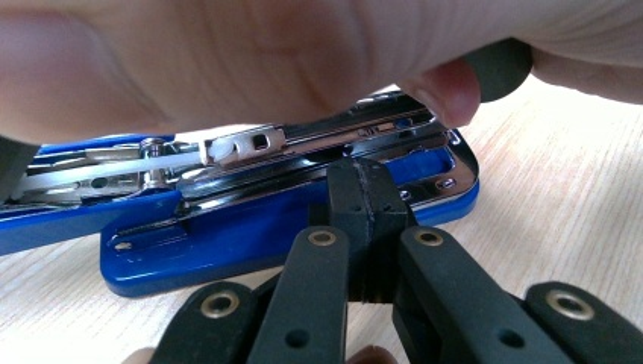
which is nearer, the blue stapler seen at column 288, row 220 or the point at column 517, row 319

The point at column 517, row 319

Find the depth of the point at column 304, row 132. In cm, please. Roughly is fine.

10 centimetres

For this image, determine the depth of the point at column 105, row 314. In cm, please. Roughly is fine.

10 centimetres

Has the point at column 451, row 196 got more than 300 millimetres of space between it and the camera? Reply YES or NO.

NO

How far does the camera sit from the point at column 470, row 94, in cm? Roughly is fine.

7 centimetres

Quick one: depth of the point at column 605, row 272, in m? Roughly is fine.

0.11 metres

